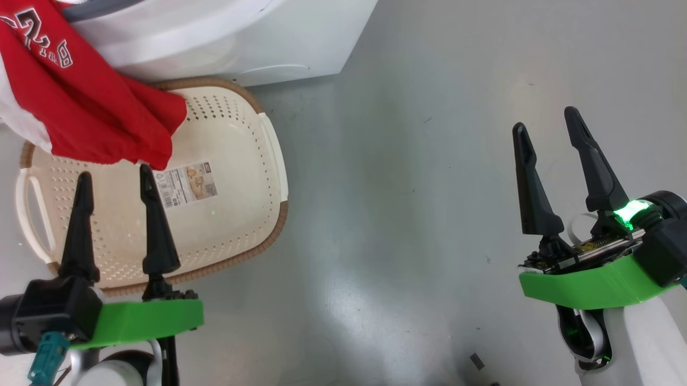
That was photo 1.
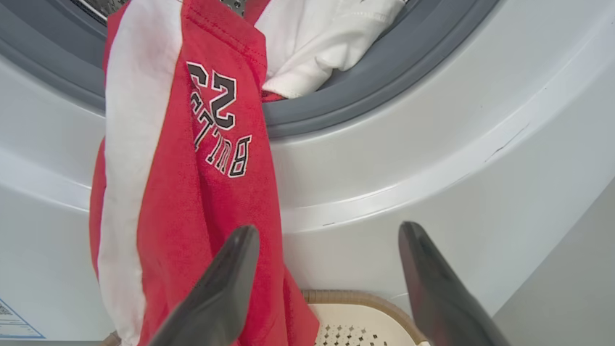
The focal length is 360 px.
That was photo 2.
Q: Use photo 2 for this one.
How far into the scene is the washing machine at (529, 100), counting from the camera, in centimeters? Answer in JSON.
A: {"answer_cm": 21.1}
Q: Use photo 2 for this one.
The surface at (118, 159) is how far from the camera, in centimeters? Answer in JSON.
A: {"answer_cm": 20.3}
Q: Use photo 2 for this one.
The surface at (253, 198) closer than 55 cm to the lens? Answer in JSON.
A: {"answer": true}
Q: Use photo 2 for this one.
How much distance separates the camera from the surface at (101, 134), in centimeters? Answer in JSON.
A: {"answer_cm": 24.0}
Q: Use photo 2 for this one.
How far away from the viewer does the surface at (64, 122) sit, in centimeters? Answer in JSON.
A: {"answer_cm": 23.4}
